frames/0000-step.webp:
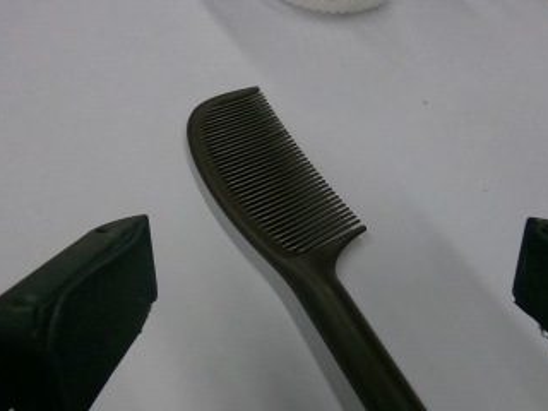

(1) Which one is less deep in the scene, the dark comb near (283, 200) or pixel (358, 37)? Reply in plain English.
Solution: When the dark comb near (283, 200) and pixel (358, 37) are compared by distance to the camera, the closer is the dark comb near (283, 200).
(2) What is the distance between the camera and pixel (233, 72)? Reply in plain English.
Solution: The distance from the camera to pixel (233, 72) is 0.219 m.
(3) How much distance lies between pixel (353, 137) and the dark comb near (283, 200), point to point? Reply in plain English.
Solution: Between pixel (353, 137) and the dark comb near (283, 200), the distance is 0.059 m.
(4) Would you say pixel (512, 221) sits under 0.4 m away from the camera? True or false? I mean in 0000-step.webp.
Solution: True
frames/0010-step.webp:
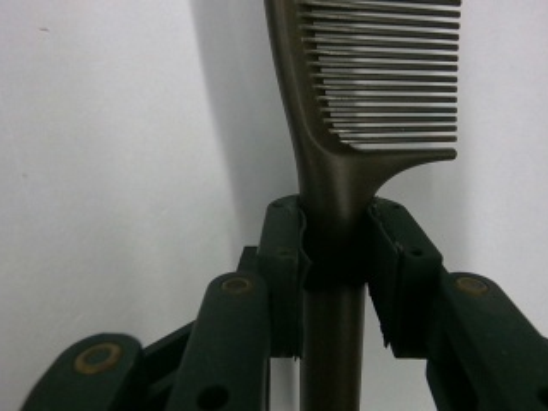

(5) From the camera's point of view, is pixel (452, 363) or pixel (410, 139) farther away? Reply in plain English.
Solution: As for pixel (410, 139) and pixel (452, 363), the farther away is pixel (410, 139).
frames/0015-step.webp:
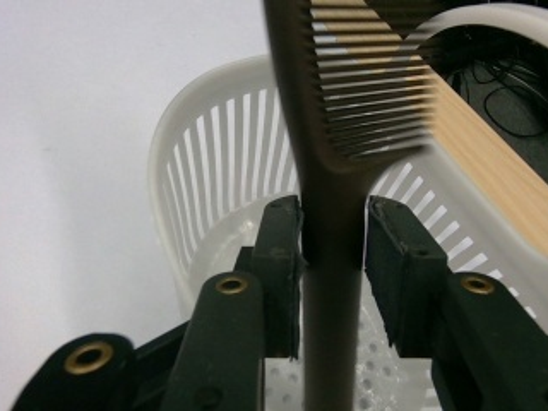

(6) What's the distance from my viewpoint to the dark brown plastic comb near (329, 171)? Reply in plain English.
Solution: Judging by eye, the dark brown plastic comb near (329, 171) is 0.086 m from the camera.
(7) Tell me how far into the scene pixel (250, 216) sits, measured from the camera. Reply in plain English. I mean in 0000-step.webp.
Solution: The z-distance from the camera to pixel (250, 216) is 0.168 m.
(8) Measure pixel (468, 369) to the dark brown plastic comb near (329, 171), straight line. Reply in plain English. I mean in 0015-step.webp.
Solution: The distance separating pixel (468, 369) and the dark brown plastic comb near (329, 171) is roughly 0.048 m.
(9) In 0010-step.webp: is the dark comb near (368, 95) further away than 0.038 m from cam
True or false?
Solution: True
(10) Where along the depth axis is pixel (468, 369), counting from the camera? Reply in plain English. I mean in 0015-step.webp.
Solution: Along the camera's viewing axis, pixel (468, 369) is 0.059 m out.
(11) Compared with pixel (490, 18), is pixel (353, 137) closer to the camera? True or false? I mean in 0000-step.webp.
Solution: True
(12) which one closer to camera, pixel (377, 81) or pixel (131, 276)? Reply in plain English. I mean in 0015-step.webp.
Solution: Of pixel (377, 81) and pixel (131, 276), the camera is closer to pixel (377, 81).
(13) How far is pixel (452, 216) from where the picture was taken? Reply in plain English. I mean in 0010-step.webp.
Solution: The depth of pixel (452, 216) is 0.142 m.
